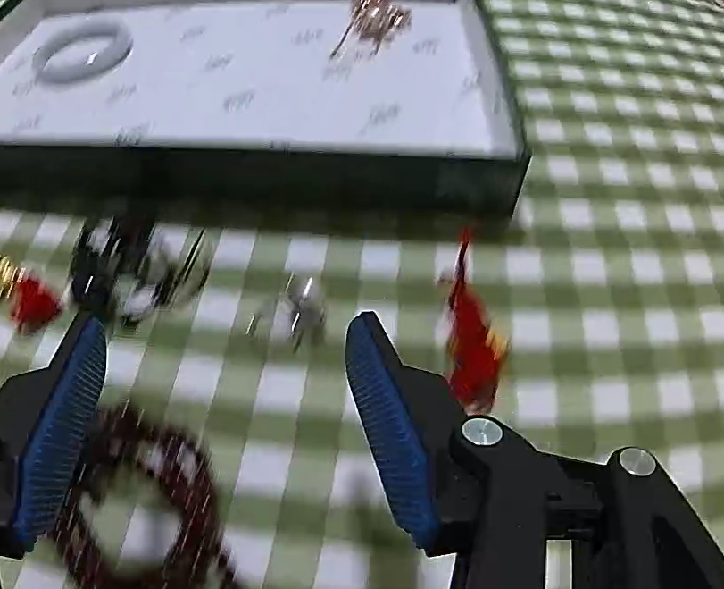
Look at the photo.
### Need depth of pixel x=333, y=390 from the camera.
A. 18.3 centimetres
B. 27.6 centimetres
A

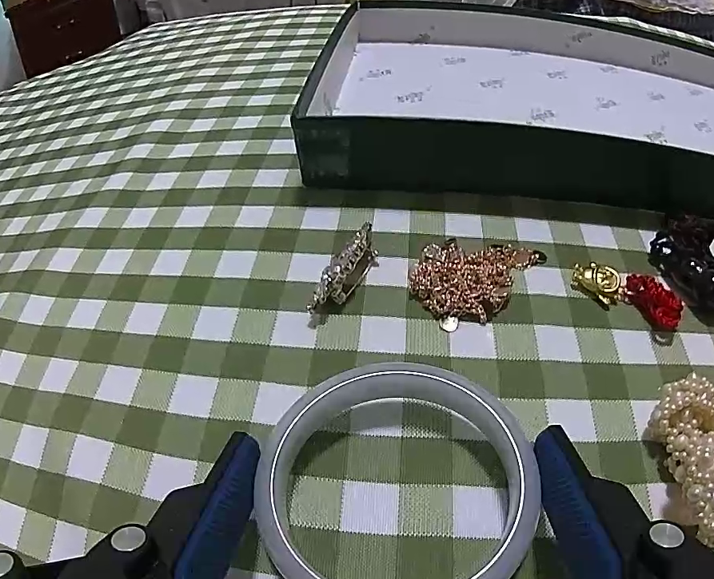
### Need depth of pixel x=290, y=40 from the camera.
A. 71.2 centimetres
B. 37.1 centimetres
C. 136.5 centimetres
D. 19.3 centimetres
B

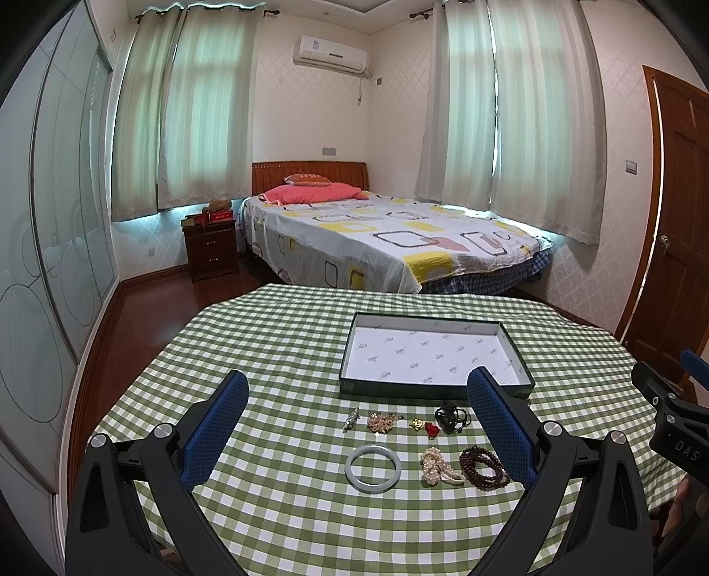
### Need depth of pixel x=442, y=326 from the camera.
A. 36.8 centimetres
B. 57.6 centimetres
B

